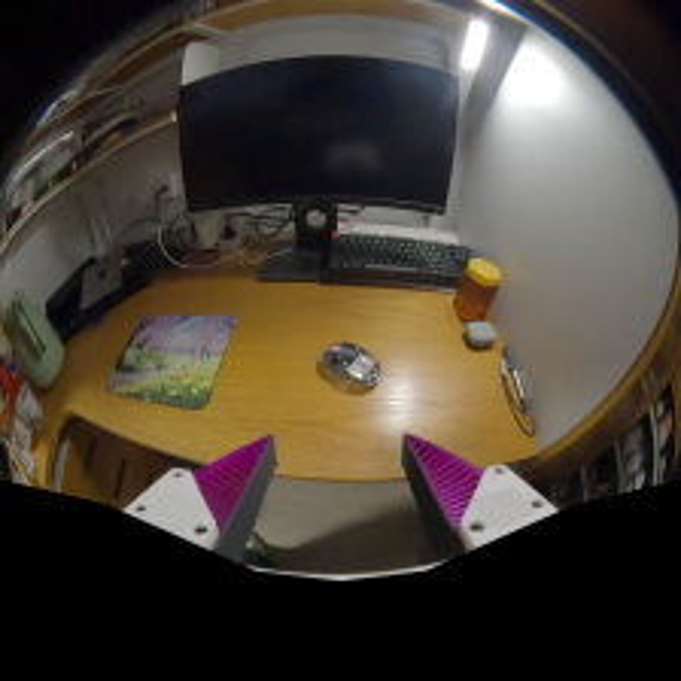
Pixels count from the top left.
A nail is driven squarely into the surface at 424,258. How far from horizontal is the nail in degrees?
75 deg.
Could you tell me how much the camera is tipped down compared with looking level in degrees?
48 deg.
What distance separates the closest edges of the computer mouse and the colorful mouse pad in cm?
17.3 cm.
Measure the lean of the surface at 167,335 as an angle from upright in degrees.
89 deg.
